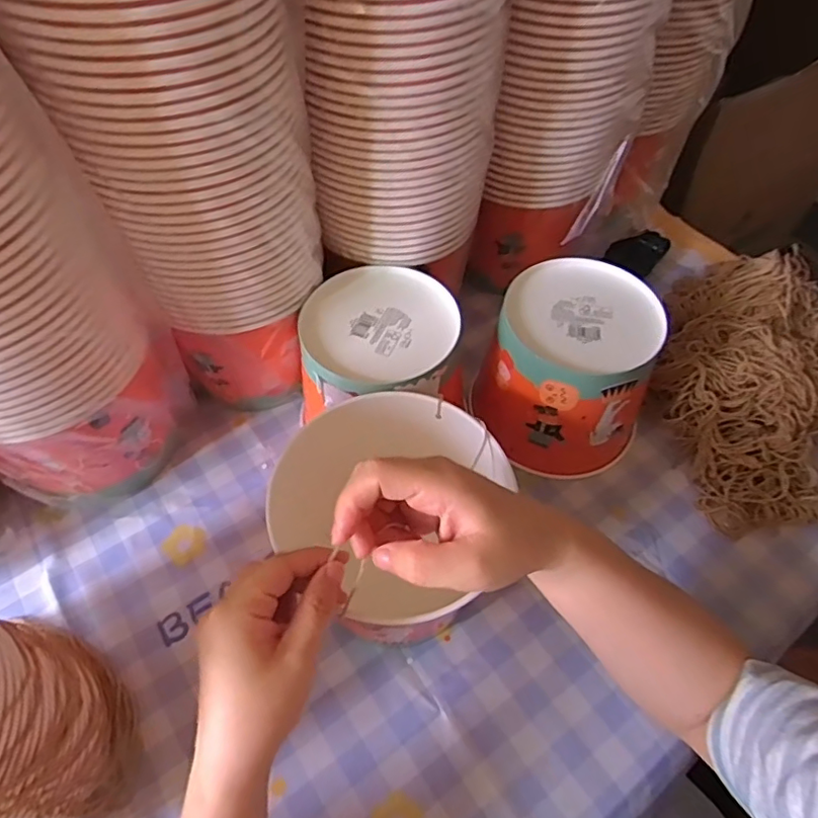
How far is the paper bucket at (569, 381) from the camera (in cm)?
51.6
